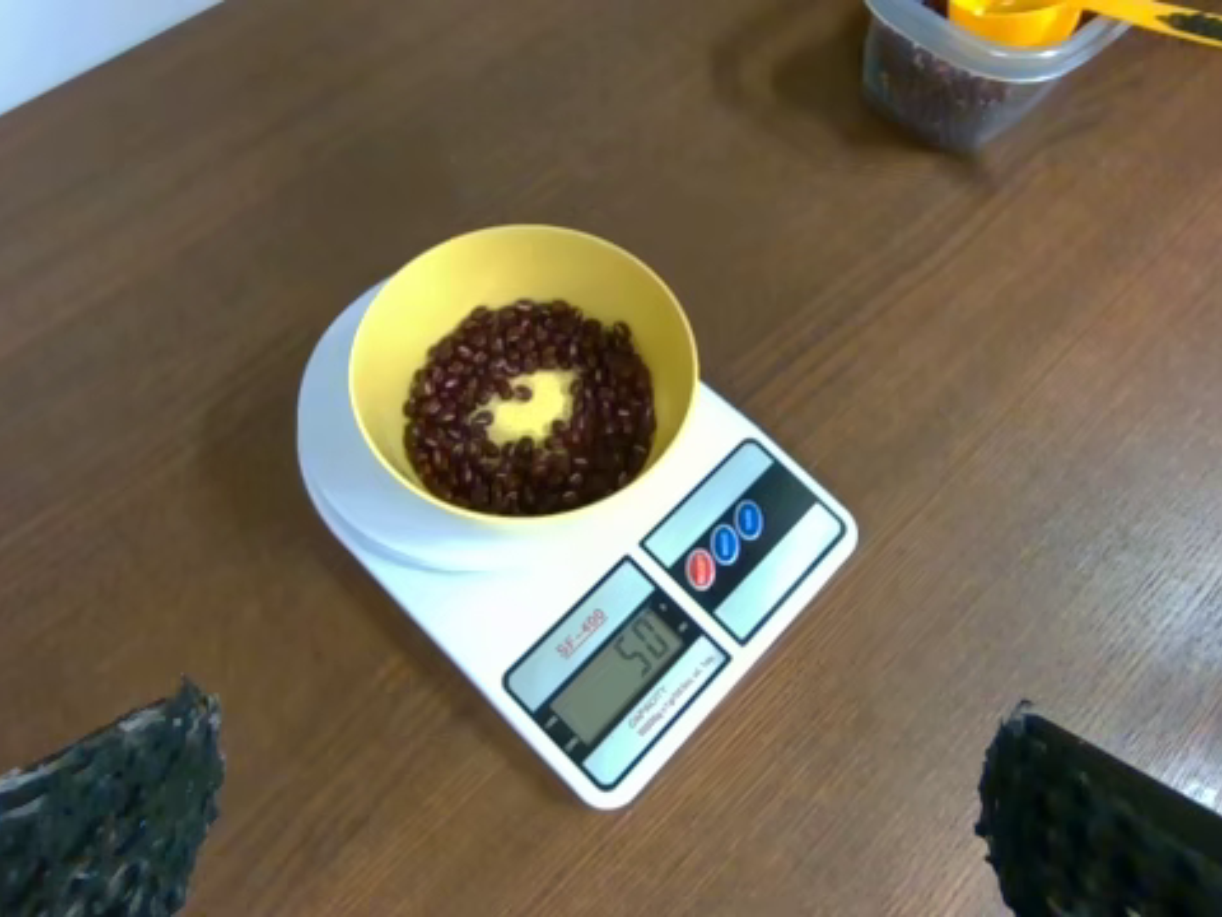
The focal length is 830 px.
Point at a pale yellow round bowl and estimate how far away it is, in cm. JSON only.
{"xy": [497, 266], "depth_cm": 32.3}
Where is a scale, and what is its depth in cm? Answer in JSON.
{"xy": [604, 625], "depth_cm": 31.0}
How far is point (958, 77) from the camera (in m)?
0.394
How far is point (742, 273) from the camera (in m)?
0.410
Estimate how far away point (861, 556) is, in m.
0.347
